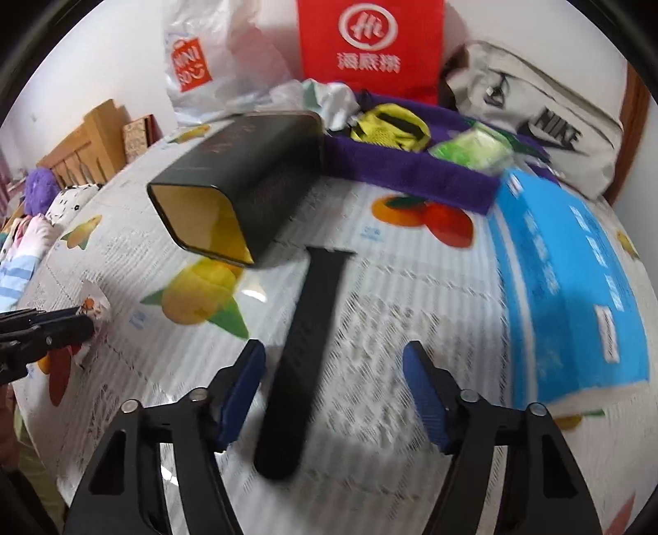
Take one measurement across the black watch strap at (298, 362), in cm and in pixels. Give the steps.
Actual size ≈ 2.2 cm
Edge pixels: (279, 358), (322, 369)
Size in pixels = √((322 − 279)² + (369 − 358)²) = 44 px
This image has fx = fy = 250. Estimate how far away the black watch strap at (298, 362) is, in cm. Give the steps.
Distance = focal length × actual size / size in pixels = 250 × 2.2 / 44 = 12.5 cm
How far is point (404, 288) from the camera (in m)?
0.145
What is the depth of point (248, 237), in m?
0.134
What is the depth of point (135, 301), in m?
0.138
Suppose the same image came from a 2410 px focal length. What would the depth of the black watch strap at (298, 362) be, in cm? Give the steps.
Distance = focal length × actual size / size in pixels = 2410 × 2.2 / 44 = 120.5 cm
